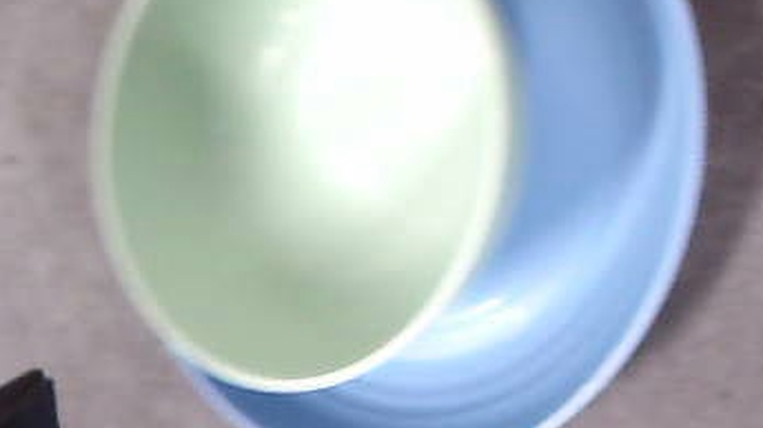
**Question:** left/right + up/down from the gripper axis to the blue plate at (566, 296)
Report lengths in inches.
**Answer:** Right: 2 inches, then down: 3 inches.

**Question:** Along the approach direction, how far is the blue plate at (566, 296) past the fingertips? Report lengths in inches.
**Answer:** Around 6 inches.

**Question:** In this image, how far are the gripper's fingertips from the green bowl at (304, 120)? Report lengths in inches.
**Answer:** Around 9 inches.

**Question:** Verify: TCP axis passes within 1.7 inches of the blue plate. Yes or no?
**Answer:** No.

